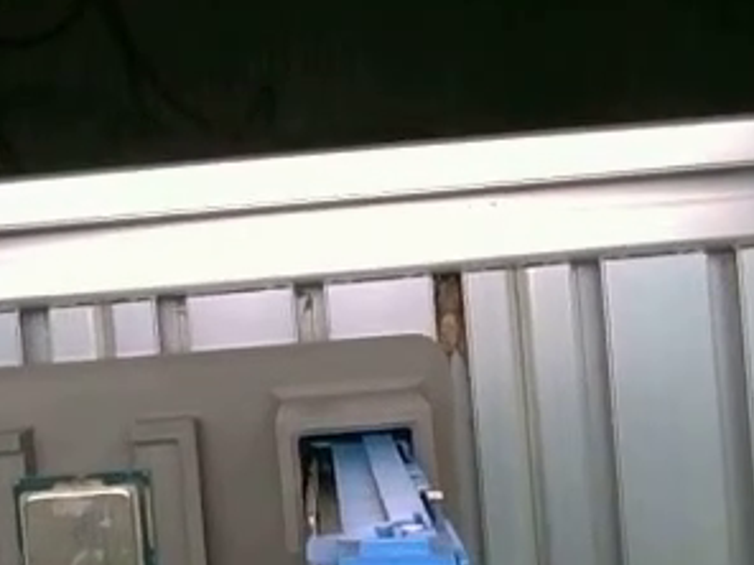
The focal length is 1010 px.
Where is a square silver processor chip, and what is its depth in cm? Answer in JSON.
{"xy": [82, 528], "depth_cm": 26.9}
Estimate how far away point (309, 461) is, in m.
0.25
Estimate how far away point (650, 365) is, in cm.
29.2
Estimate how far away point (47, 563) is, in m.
0.27
